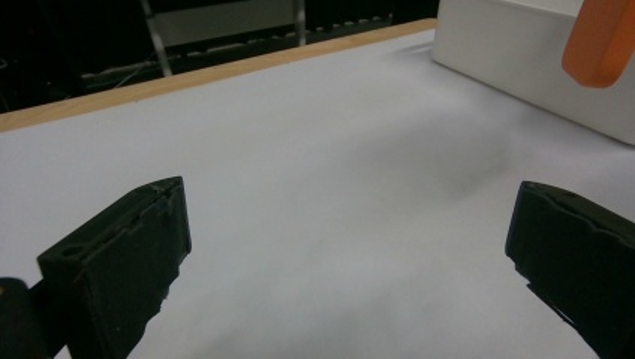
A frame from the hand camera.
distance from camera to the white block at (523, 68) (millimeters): 353
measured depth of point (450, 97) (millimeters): 379
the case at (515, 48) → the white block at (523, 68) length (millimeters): 23
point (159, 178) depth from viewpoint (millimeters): 276
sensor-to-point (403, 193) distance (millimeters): 260
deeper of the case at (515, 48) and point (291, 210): case at (515, 48)
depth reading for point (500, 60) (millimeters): 371
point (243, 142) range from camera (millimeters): 313
